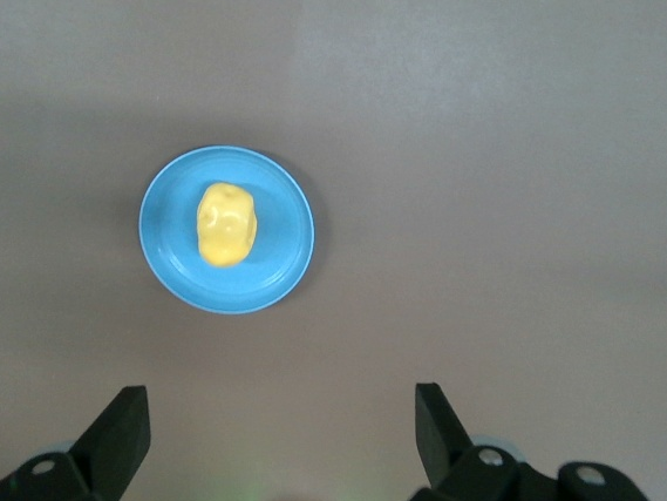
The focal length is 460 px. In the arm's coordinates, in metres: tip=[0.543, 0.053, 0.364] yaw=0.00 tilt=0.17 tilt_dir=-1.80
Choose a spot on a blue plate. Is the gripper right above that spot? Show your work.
Blue plate: at (247, 286)
Spot straight below the gripper: (311, 189)
Gap right in the picture ≈ -0.078 m
Gap up in the picture ≈ -0.116 m
Picture right, in the arm's axes = (cos(yaw), sin(yaw)) = (cos(0.00), sin(0.00)) = (1.000, 0.000)
Picture up, in the arm's axes = (-sin(yaw), cos(yaw)) = (0.000, 1.000)
Move = gap right × picture right + gap up × picture up = -0.078 × (1.000, 0.000) + (-0.116) × (0.000, 1.000) = (-0.078, -0.116) m
New position = tip + move = (0.543, 0.053) + (-0.078, -0.116) = (0.465, -0.063) m
Length of the move = √((-0.078)² + (-0.116)²) = 0.140 m
Lined up (within 0.02 m)? 0.140 ≥ 0.02, so no
